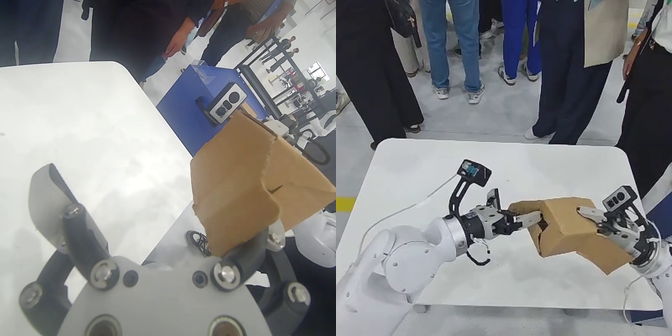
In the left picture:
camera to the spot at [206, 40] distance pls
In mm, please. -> ~3549 mm
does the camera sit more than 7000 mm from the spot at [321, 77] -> no
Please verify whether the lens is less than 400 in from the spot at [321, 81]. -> yes
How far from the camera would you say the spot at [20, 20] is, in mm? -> ~645 mm
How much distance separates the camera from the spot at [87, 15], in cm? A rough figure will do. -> ~80 cm
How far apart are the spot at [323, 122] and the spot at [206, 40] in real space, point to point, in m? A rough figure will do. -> ~2.90 m
